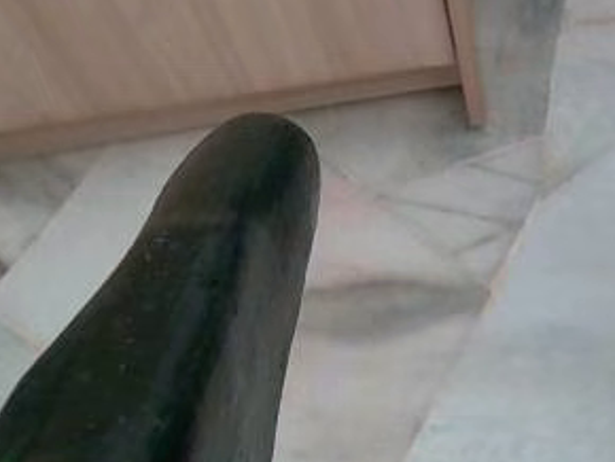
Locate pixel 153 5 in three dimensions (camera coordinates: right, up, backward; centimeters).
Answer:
(-12.5, 18.7, -71.9)

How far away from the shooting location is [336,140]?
0.86 meters

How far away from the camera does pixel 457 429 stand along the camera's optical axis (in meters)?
0.67

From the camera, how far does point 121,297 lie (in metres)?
0.07

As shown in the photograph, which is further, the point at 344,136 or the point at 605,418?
the point at 344,136

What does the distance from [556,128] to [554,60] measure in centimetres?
9.4

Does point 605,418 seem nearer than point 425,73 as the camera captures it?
Yes

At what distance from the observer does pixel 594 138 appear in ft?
2.58

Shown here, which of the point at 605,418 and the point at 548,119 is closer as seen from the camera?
the point at 605,418

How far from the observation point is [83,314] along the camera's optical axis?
2.78 inches

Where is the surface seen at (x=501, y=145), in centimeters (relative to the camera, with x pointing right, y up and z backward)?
(18.7, 8.3, -81.1)

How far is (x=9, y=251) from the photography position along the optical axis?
2.921 ft

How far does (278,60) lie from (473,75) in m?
0.18

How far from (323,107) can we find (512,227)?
24.9 centimetres

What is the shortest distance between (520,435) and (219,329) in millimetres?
624

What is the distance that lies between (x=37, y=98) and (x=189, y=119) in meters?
0.14

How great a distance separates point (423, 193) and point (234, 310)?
74.1cm

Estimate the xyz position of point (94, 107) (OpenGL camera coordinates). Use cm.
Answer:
(-19.4, 11.7, -82.7)

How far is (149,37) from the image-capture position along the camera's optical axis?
749mm

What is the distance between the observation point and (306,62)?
2.516ft

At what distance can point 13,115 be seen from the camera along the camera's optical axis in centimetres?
84.0
